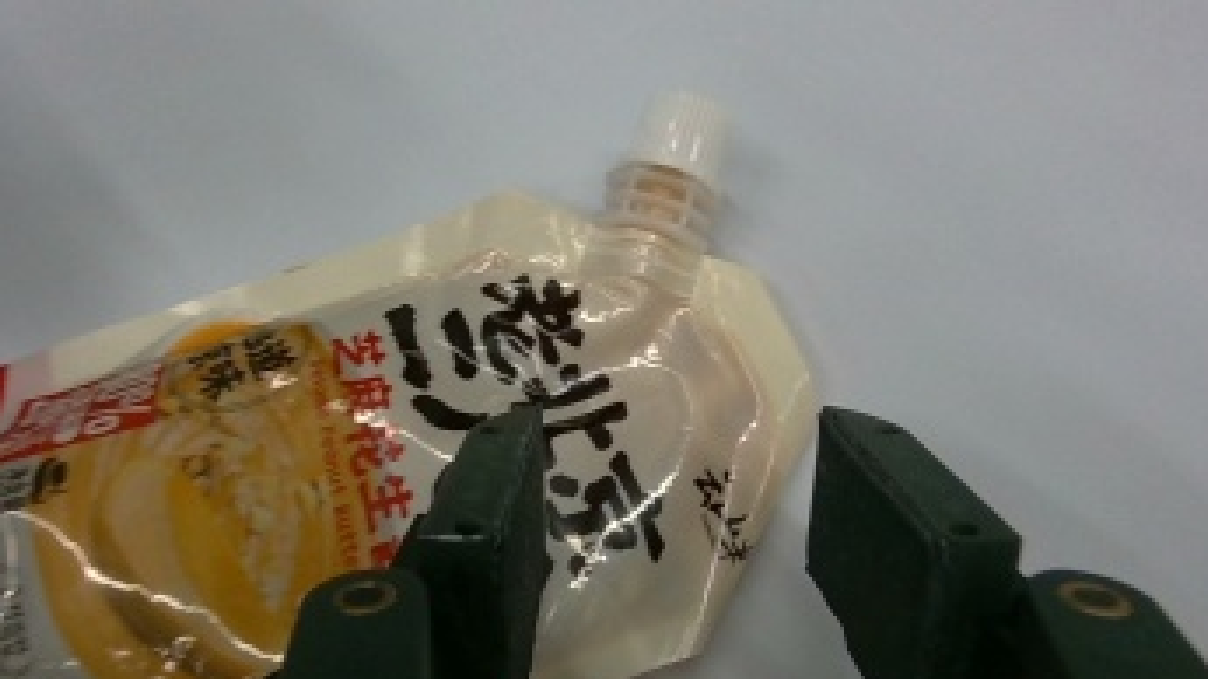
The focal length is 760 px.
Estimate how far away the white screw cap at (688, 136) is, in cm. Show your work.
Actual size ≈ 1.5 cm
Edges: (646, 120), (724, 150)
Size in the image = sqrt((724 - 646)^2 + (150 - 120)^2) = 84 px
Depth = focal length * actual size / size in the image = 760 * 1.5 / 84 = 13.6 cm
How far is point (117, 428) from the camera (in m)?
0.123
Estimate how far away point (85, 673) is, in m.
0.113
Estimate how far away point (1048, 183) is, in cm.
15.2
